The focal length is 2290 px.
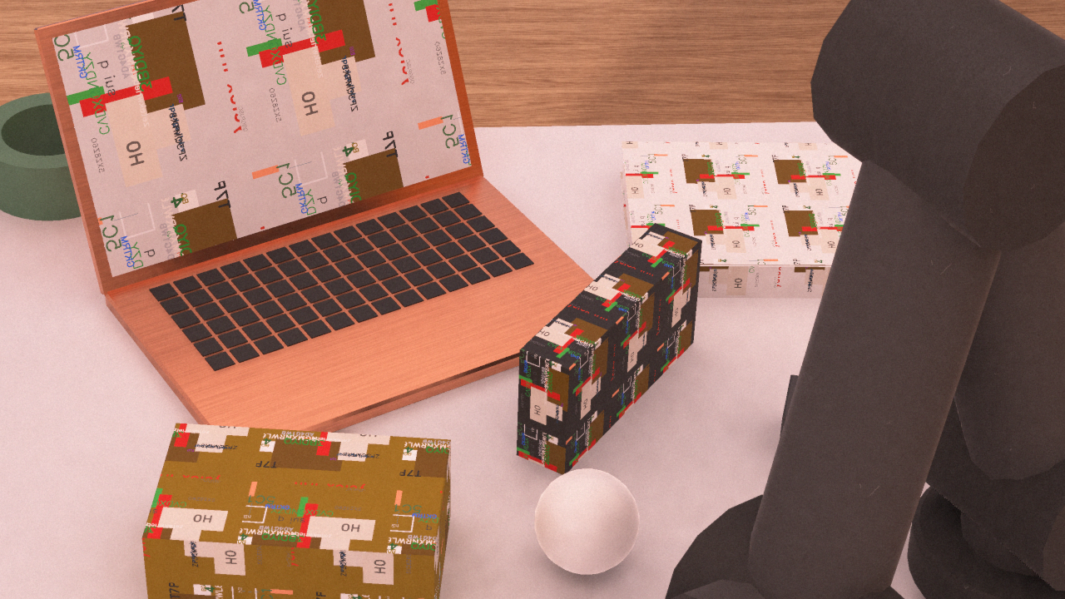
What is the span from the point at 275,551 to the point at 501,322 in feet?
1.099

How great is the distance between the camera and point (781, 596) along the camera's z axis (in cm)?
129.2

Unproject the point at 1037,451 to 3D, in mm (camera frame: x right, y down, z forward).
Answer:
(297, 89, 1347)

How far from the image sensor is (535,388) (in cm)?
151.4

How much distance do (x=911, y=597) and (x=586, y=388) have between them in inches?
9.91

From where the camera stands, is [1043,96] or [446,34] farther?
[446,34]

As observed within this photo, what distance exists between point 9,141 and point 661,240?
54.6cm

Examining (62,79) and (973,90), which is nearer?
(973,90)

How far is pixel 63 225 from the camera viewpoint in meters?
1.765

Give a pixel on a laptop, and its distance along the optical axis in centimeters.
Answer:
[295,205], 174.1 centimeters

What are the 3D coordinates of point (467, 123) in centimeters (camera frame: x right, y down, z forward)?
(-5.1, -13.8, 180.4)

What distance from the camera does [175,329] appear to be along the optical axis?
1.643 meters

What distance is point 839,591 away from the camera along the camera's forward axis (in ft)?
4.205

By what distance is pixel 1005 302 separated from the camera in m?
1.248

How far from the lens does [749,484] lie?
5.054ft

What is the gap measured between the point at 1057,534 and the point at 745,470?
256 millimetres

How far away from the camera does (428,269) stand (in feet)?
5.604

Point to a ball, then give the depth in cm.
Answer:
(586, 522), 142.3 cm

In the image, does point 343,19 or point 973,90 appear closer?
point 973,90
